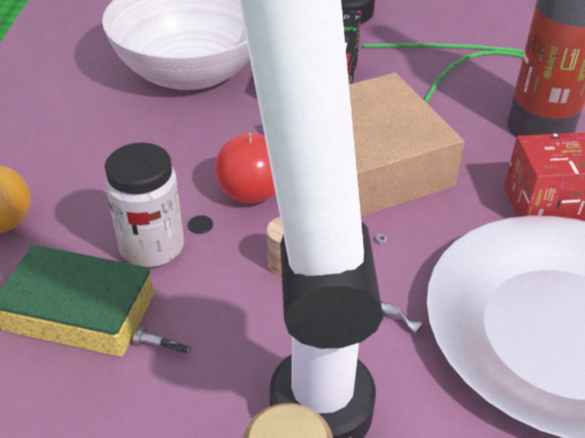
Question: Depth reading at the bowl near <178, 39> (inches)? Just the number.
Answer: 39.4

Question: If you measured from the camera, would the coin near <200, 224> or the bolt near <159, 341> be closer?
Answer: bolt

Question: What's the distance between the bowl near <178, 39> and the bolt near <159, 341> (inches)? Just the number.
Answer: 19.2

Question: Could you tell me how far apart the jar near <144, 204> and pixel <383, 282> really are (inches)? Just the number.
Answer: 9.0

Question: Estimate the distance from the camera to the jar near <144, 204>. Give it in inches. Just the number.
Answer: 26.2

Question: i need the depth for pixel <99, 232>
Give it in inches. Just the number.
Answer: 29.9

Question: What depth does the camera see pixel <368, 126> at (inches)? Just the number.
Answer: 30.9

